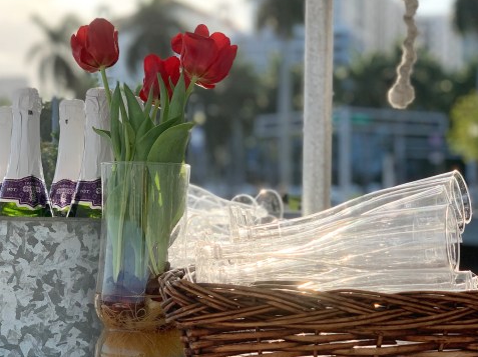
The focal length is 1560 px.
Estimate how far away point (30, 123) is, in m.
1.905
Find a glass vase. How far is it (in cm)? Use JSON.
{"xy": [137, 274], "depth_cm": 175.0}
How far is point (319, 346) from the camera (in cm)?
153.1
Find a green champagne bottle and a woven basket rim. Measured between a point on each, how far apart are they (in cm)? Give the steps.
Green champagne bottle: pixel (24, 162), depth ≈ 191.4 cm
Woven basket rim: pixel (286, 286), depth ≈ 158.2 cm
Offset across the image ≈ 33.0 cm
Depth offset = 191.4 - 158.2 = 33.2 cm
Total distance = √(offset across the image² + depth offset²) = √(33.0² + 33.2²) = 46.8 cm
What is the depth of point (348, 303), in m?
1.504
